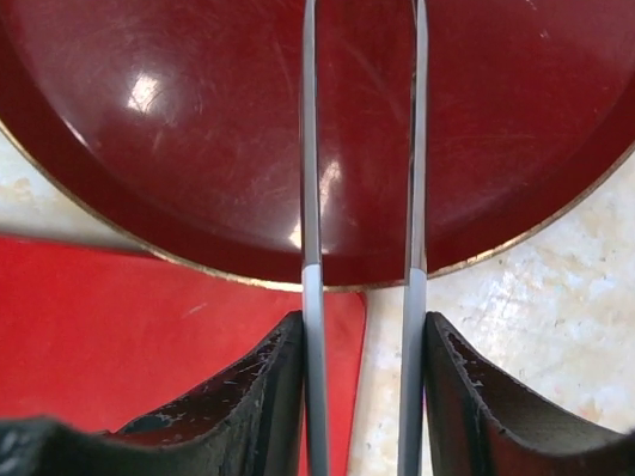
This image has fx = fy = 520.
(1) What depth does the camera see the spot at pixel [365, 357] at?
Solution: The spot at pixel [365, 357] sits 0.233 m from the camera.
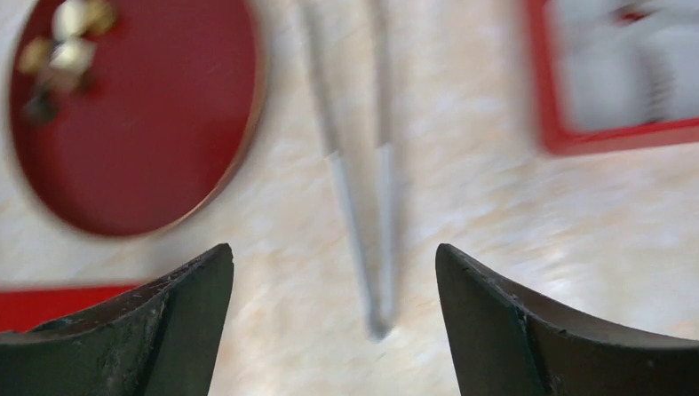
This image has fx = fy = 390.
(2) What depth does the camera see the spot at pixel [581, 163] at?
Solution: The spot at pixel [581, 163] sits 0.276 m from the camera.
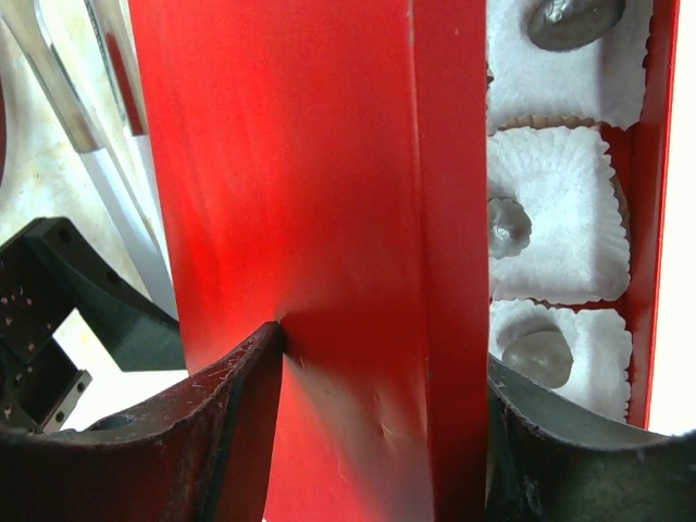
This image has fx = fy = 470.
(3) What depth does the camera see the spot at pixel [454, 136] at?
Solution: The spot at pixel [454, 136] sits 0.072 m from the camera.
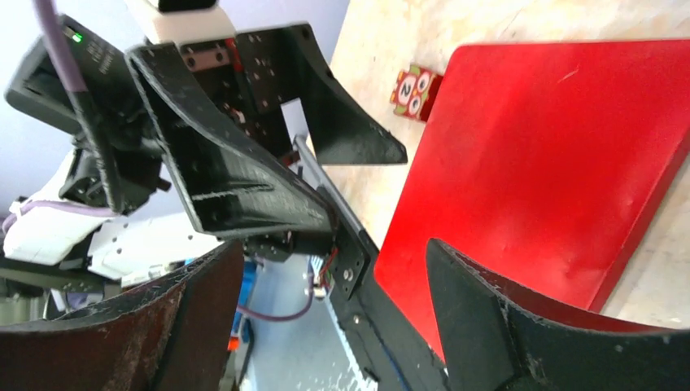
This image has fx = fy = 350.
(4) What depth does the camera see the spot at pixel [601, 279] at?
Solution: The spot at pixel [601, 279] sits 0.192 m from the camera.
